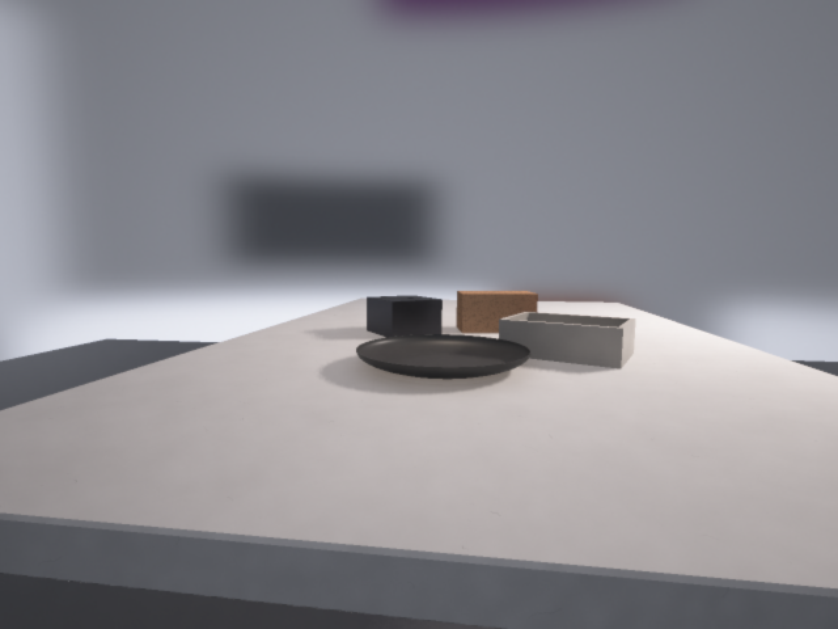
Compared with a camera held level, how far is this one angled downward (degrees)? 7
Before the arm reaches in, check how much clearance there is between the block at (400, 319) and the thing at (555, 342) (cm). 13.2
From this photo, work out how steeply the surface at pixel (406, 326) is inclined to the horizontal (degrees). 90
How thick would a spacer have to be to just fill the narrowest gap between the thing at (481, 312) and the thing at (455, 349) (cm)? 14.2
